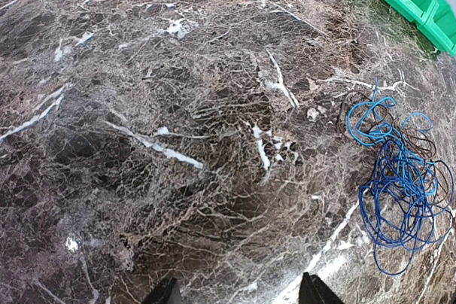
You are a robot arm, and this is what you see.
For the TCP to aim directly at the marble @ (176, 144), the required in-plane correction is 4.8 centimetres left and 1.3 centimetres up.
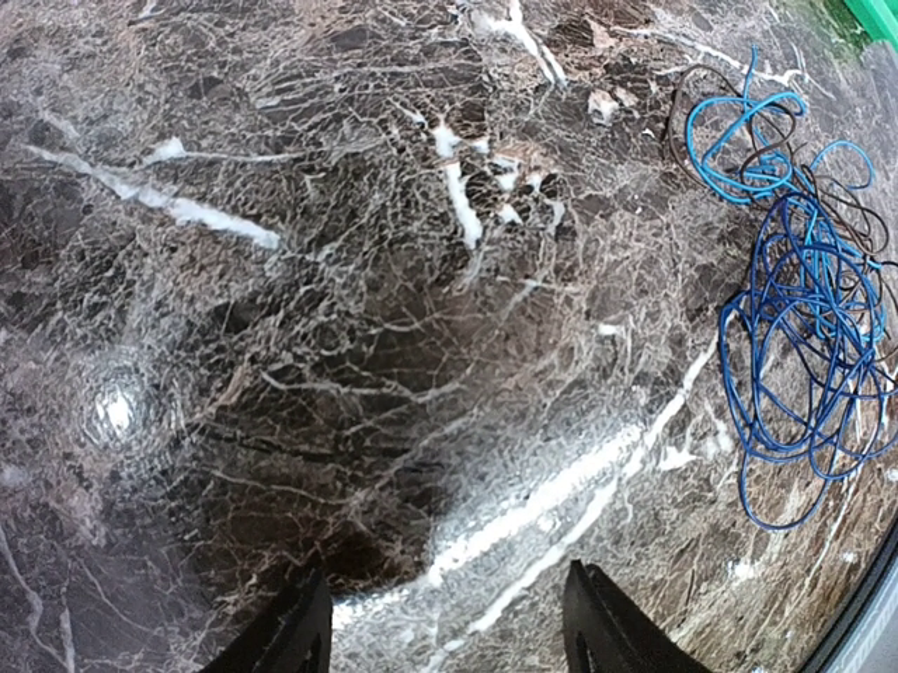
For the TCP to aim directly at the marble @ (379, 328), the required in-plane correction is 1.8 centimetres left and 3.8 centimetres up.
